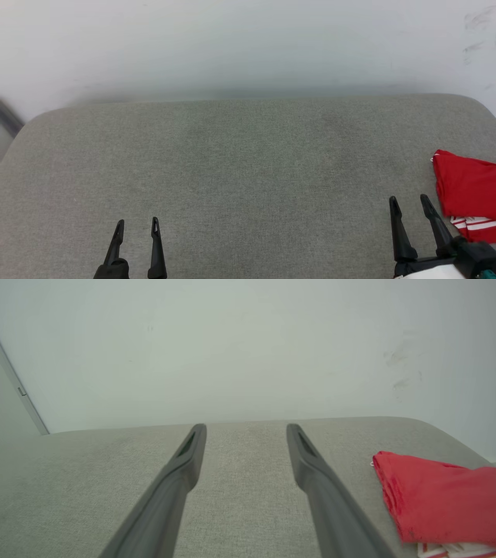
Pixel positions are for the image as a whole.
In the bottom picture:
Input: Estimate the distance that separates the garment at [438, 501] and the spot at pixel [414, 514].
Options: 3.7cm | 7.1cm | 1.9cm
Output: 3.7cm
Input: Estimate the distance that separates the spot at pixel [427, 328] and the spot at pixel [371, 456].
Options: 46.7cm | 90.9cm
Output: 46.7cm
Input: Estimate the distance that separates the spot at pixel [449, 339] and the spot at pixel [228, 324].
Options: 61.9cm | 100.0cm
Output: 61.9cm
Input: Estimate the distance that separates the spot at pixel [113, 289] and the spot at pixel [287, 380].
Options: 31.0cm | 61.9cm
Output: 61.9cm
